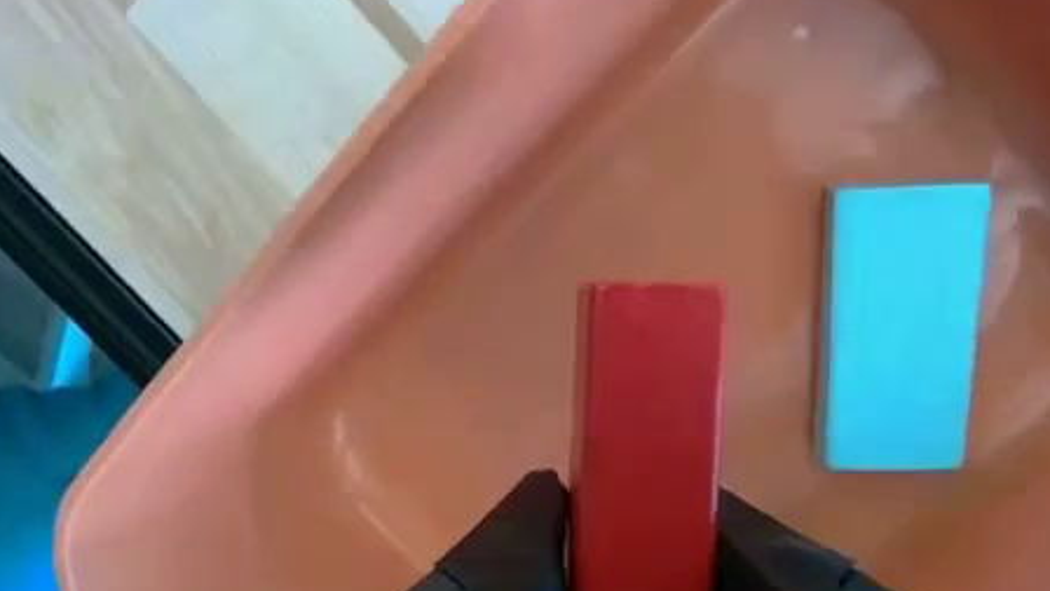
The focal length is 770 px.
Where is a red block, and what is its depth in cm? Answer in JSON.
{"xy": [645, 418], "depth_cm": 8.1}
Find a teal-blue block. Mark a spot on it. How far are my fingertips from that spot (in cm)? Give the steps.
Where the fingertips would meet: pixel (623, 507), depth ≈ 10.9 cm
Teal-blue block: pixel (903, 322), depth ≈ 16.1 cm
Ahead = object depth - fingertip depth = 16.1 - 10.9 = 5.2 cm
Right of the fingertips ≈ 6.4 cm
Down from the fingertips ≈ -3.0 cm
Total distance = √(ahead² + right² + down²) = √(5.2² + 6.4² + (-3.0)²) = 8.8 cm
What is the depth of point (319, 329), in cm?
15.2
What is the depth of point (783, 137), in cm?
16.1
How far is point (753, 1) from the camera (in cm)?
15.4
